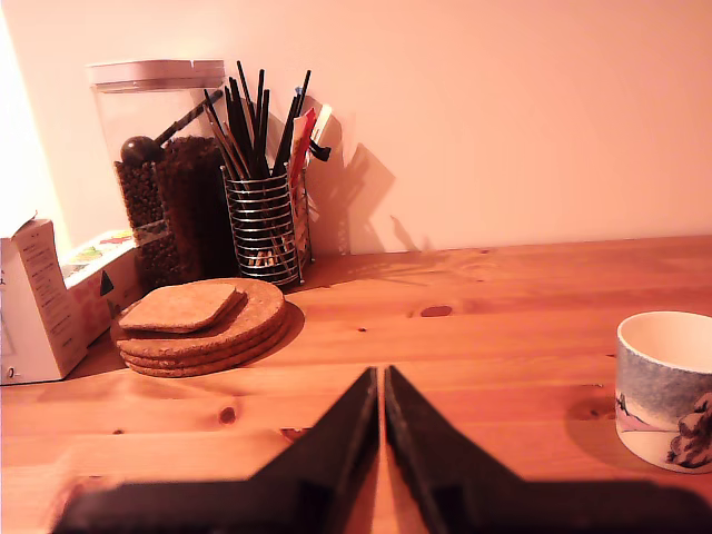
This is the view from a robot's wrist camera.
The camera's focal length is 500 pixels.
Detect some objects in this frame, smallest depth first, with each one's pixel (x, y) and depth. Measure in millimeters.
1. ceramic mug: [664, 376]; 306 mm
2. round cork trivet: [217, 355]; 479 mm
3. white cardboard box: [41, 338]; 479 mm
4. round cork trivet: [225, 364]; 487 mm
5. round cork trivet: [264, 302]; 540 mm
6. white cardboard box: [101, 278]; 565 mm
7. coffee bean container: [165, 156]; 567 mm
8. red packet: [304, 125]; 588 mm
9. black chopstick: [284, 149]; 600 mm
10. black chopstick: [264, 169]; 602 mm
11. metal wire utensil holder: [268, 217]; 605 mm

